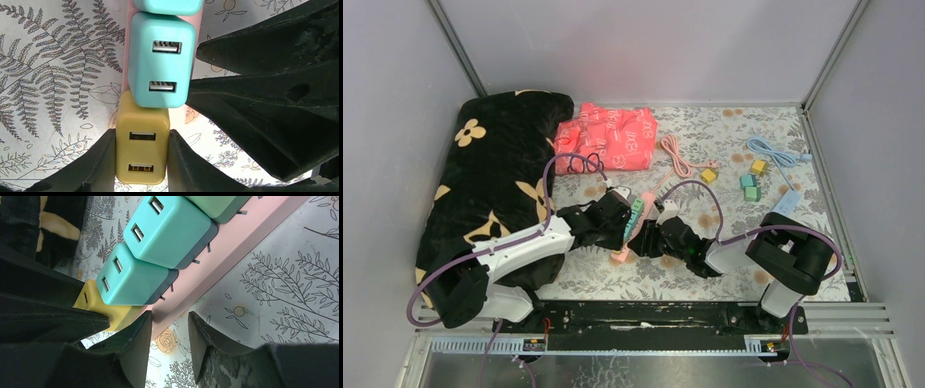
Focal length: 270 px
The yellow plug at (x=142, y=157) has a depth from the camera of 0.13 m.
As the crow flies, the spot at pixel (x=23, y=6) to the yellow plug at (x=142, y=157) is 0.12 m.
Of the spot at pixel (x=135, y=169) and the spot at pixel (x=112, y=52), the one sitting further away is the spot at pixel (x=112, y=52).
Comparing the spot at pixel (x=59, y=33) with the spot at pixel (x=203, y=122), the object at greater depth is the spot at pixel (x=203, y=122).
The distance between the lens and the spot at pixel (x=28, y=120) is 0.19 m.
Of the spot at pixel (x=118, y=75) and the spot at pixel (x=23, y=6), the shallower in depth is the spot at pixel (x=23, y=6).
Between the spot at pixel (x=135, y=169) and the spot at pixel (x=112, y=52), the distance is 0.09 m.
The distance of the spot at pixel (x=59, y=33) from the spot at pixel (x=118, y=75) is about 0.05 m.
